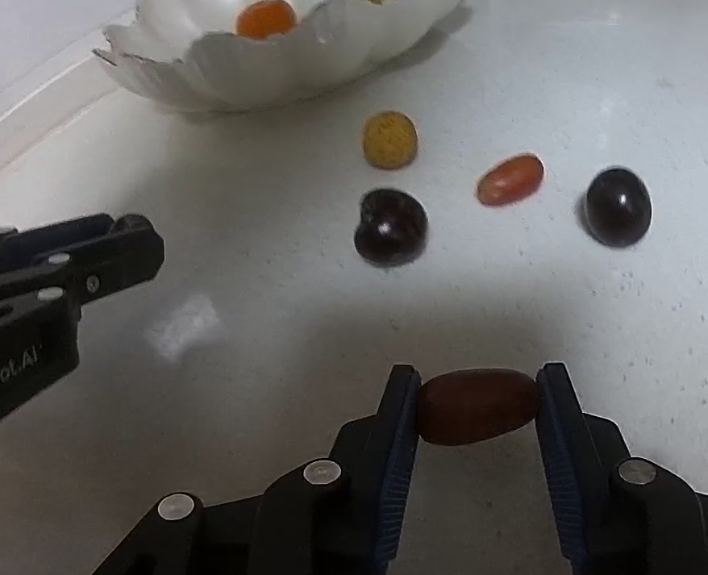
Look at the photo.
Quick one: depth of the red date seen at (478,406)?
The estimated depth of the red date seen at (478,406) from the camera is 11.0 cm.
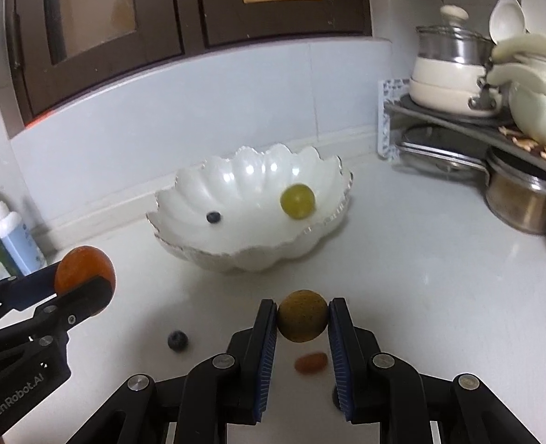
Quick one: depth of the green grape seen at (297,202)?
The estimated depth of the green grape seen at (297,202) from the camera is 38.6 cm.
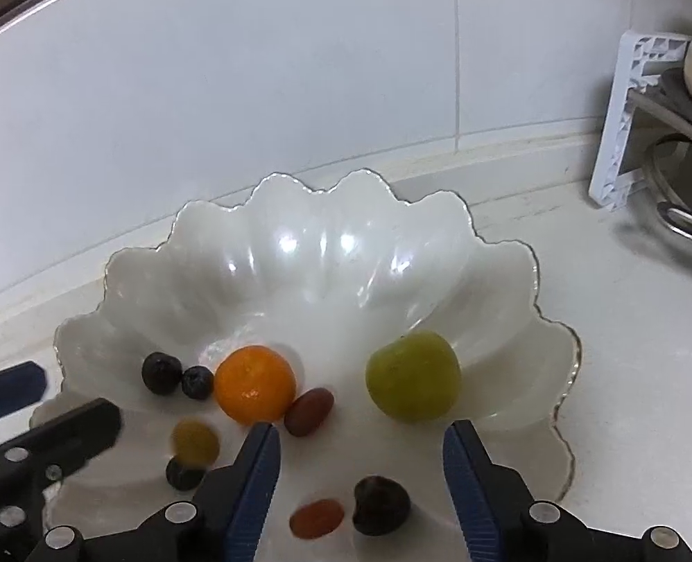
Quick one: depth of the pale speckled counter seen at (667,394)?
The estimated depth of the pale speckled counter seen at (667,394) from the camera is 21.2 cm.
